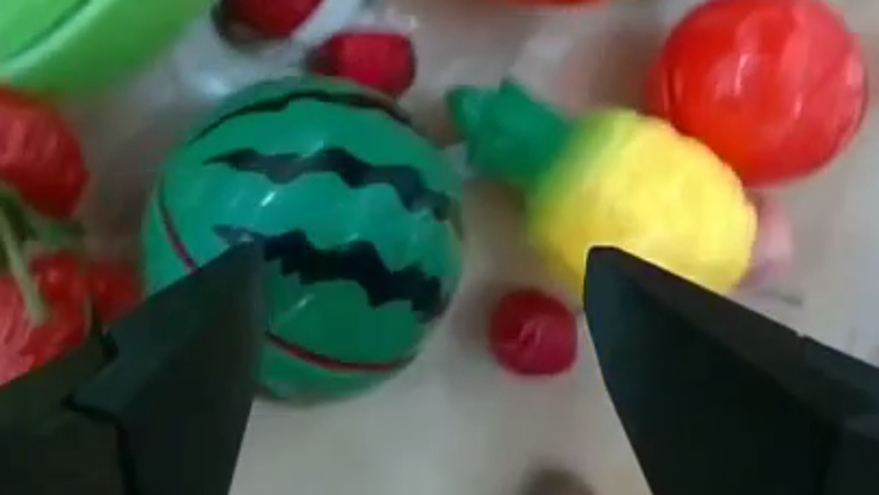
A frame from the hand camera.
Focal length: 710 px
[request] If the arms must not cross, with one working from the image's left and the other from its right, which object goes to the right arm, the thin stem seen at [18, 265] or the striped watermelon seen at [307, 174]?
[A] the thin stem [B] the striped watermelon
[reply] [B]
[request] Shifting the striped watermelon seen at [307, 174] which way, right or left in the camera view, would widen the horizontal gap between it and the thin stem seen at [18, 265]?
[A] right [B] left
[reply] [A]
